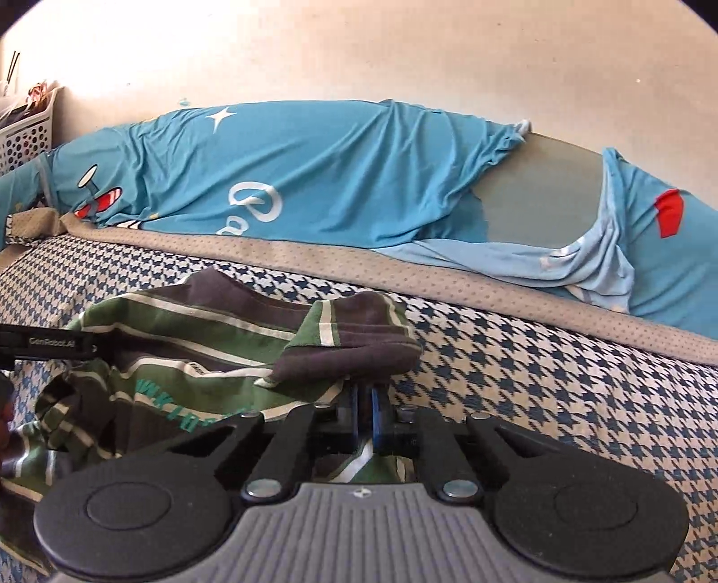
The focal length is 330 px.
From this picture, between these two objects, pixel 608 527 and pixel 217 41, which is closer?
pixel 608 527

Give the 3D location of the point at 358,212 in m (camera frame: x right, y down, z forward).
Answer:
(-0.003, -0.100, 0.332)

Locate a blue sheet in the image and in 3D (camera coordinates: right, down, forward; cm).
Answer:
(340, 179), at (-2.2, -13.4, 32.2)

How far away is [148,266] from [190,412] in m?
0.247

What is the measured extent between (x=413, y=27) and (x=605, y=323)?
390mm

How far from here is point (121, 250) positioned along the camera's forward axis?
377mm

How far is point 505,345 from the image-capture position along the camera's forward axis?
0.261 m

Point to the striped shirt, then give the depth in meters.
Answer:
(215,354), 0.236 meters

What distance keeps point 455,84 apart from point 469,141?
0.103 metres

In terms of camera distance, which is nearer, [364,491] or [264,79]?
[364,491]

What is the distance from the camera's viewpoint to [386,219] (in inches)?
12.85

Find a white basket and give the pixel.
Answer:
(27, 134)

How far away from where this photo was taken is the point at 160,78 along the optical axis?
381 millimetres

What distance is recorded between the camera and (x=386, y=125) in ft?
0.967

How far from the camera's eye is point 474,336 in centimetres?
26.9

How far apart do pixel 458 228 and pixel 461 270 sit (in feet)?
0.136

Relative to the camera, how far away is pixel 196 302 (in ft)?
0.802

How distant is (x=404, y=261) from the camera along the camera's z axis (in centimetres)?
31.8

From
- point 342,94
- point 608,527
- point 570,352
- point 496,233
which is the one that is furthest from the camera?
point 342,94

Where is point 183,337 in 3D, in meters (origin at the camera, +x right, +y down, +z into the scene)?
(-0.142, 0.021, 0.238)
